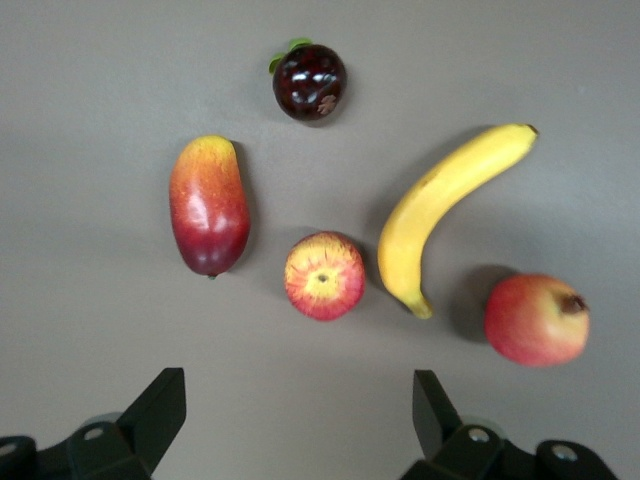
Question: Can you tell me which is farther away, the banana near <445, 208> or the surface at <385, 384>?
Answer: surface at <385, 384>

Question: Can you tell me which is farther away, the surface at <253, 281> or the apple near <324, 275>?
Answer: surface at <253, 281>

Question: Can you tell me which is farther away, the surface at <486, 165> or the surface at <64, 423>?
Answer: surface at <64, 423>

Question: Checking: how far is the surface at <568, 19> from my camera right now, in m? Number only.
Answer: 0.327

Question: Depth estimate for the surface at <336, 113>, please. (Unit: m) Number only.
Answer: 0.352

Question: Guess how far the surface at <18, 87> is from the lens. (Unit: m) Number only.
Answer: 0.360

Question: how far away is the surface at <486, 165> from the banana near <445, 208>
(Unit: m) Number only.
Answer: 0.047

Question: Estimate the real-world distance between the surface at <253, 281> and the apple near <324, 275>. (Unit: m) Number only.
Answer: 0.100

